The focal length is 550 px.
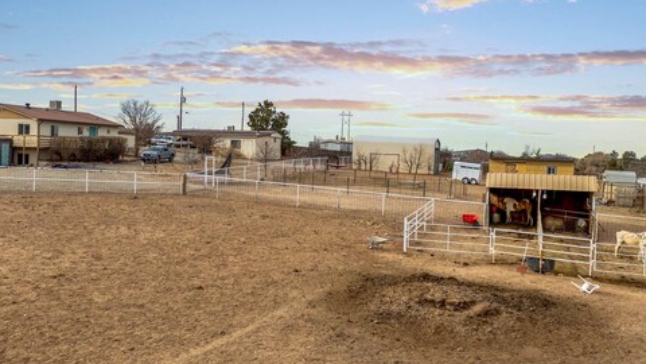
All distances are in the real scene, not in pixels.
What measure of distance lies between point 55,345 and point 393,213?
18965mm

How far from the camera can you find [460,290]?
13109 mm

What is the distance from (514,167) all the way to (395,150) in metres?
32.4

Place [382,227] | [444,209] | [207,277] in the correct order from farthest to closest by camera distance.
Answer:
[444,209], [382,227], [207,277]

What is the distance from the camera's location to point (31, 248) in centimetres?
1576

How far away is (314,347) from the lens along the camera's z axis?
10074 millimetres

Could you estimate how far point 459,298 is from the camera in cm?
1255

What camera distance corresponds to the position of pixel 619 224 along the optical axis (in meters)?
28.7

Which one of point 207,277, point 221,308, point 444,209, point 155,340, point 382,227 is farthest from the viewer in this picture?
point 444,209

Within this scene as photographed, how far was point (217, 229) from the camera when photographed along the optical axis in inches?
786

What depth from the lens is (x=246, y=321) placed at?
11.3 meters

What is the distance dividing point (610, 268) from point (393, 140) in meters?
49.8

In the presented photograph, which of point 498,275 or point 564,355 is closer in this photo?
point 564,355

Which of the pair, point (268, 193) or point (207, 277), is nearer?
point (207, 277)

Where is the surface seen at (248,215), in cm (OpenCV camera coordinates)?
(-316, 139, 2323)

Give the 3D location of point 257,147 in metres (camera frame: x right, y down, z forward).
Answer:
(-7.65, -4.01, 64.10)

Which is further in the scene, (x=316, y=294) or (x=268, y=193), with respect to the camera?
(x=268, y=193)

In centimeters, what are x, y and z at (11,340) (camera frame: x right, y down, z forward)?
(-564, 287, 978)

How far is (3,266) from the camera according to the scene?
46.2 feet

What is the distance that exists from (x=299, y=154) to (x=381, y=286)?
6452 cm

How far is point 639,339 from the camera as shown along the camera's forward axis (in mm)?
11169

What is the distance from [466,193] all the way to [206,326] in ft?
105

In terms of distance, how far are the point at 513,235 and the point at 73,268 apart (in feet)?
56.6
